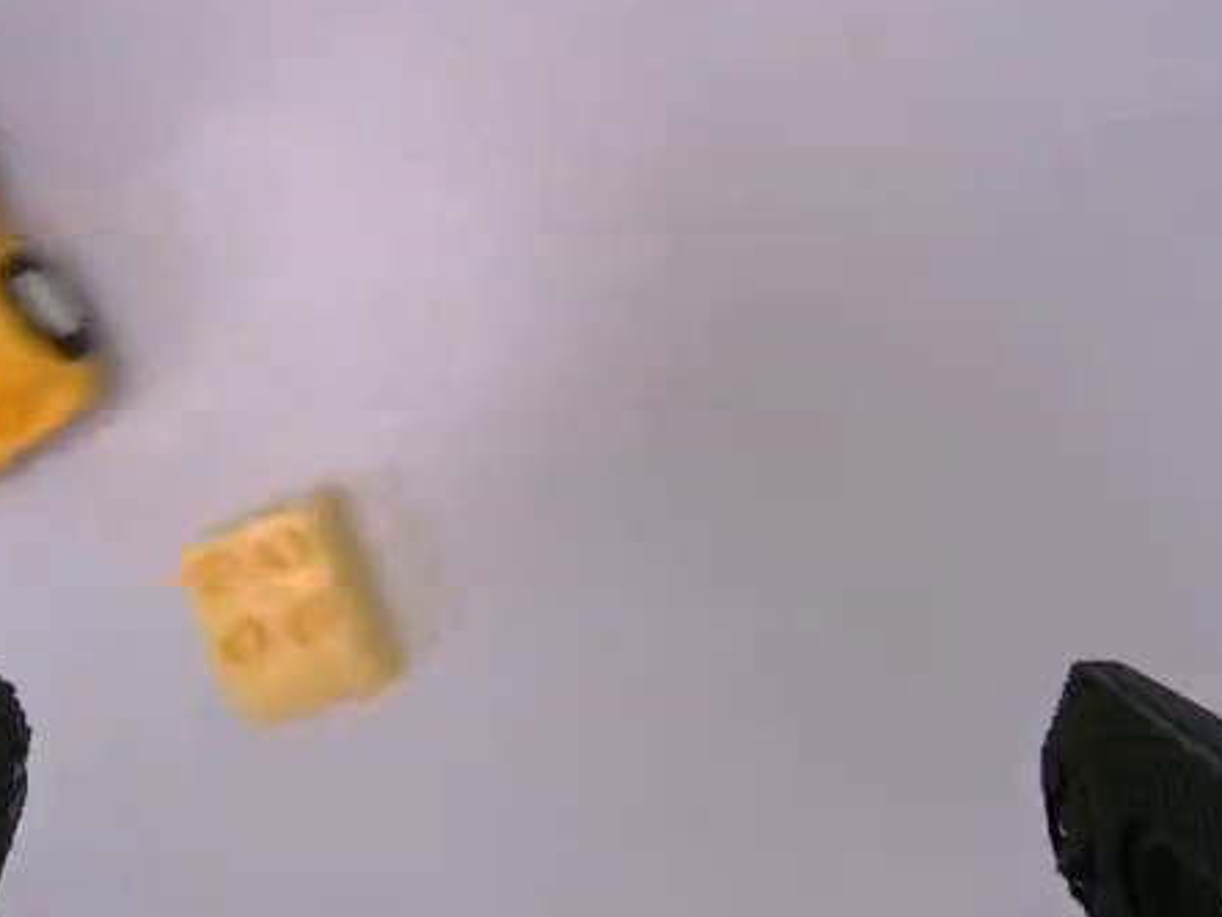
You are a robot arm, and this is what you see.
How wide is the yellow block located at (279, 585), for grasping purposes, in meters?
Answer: Around 0.038 meters.
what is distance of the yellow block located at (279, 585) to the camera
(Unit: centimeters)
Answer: Around 23.3 centimeters.
